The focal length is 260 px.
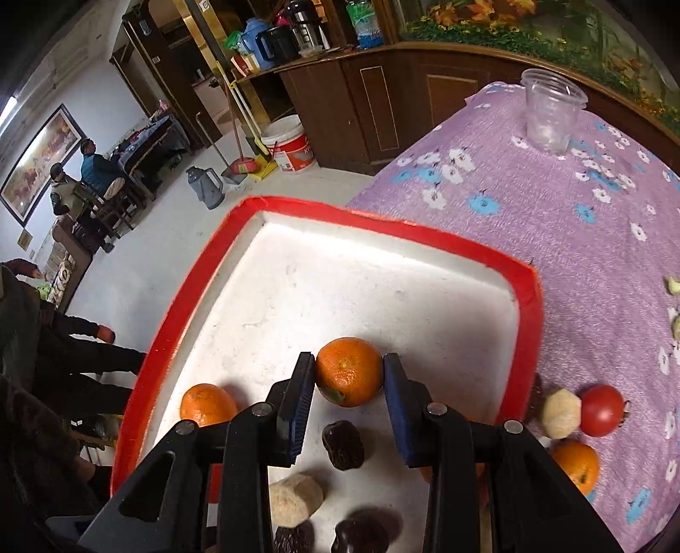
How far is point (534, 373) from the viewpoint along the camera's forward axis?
0.093 m

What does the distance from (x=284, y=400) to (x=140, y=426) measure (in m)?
0.149

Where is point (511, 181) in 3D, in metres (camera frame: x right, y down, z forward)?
(0.146, -0.099, 0.185)

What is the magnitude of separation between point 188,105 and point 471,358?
3.643 m

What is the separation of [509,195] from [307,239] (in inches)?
6.66

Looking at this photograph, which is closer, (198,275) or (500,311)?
(500,311)

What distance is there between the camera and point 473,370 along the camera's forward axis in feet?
0.400

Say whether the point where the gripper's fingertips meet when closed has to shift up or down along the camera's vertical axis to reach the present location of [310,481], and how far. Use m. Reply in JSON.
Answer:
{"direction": "down", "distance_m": 0.058}

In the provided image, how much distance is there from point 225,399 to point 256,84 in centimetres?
191.9

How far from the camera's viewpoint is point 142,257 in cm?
179.2

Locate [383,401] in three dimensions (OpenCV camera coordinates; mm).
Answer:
(18, 56, 126)

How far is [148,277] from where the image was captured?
160.0cm

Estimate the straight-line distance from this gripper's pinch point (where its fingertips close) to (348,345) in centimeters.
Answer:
1.8

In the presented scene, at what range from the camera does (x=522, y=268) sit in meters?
0.115

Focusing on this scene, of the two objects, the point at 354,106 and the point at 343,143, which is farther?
the point at 343,143

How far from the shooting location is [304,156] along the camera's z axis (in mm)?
1514

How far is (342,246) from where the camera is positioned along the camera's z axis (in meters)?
0.168

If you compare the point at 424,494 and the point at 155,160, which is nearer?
the point at 424,494

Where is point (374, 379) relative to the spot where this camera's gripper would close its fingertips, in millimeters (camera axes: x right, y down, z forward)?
(11, 2, -17)

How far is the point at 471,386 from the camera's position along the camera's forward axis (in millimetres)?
119

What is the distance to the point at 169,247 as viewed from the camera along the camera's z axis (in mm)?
1691

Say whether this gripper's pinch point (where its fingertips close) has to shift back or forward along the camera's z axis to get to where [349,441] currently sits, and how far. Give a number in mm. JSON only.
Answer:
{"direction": "back", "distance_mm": 22}

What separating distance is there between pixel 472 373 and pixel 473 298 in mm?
43

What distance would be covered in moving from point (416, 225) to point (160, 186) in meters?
3.696

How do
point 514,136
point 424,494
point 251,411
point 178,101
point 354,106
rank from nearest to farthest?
point 251,411 < point 424,494 < point 514,136 < point 354,106 < point 178,101

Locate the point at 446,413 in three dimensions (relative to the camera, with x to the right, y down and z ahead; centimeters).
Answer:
(3.2, 3.9, 7.4)

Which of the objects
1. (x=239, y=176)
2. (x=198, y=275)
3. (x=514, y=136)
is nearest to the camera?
(x=198, y=275)
